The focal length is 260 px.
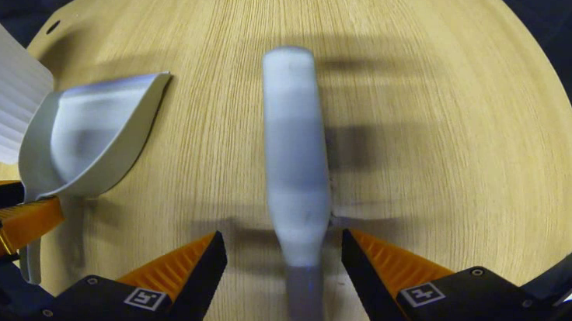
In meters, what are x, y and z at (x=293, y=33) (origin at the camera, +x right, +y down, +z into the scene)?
(0.008, -0.132, 0.201)

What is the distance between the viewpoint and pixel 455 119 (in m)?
0.164

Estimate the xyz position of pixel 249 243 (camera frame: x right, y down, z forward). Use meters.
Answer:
(-0.025, 0.067, 0.164)

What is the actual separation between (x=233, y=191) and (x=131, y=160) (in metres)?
0.097

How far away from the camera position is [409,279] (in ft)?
0.290

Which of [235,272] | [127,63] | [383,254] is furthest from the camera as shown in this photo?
[127,63]

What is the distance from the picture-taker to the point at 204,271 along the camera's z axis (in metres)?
0.115

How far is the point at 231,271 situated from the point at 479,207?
191 mm

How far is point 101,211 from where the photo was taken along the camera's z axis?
0.602 ft

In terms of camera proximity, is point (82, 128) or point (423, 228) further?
point (82, 128)

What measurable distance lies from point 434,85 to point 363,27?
3.60 inches

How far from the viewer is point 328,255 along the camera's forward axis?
0.513 feet

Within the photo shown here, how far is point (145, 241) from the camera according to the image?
170 millimetres

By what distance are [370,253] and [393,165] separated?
7.7 cm

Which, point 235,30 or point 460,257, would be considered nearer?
point 460,257

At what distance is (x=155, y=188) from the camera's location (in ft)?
0.586

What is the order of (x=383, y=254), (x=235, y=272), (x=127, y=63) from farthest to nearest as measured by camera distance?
1. (x=127, y=63)
2. (x=235, y=272)
3. (x=383, y=254)

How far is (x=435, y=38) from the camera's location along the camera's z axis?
7.21 inches

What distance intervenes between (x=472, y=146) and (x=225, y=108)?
0.661ft

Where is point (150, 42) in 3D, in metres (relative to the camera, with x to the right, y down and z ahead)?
(-0.159, -0.152, 0.227)

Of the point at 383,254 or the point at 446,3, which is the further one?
the point at 446,3

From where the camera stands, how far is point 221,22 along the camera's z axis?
0.717ft

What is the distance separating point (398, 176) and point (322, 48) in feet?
0.443
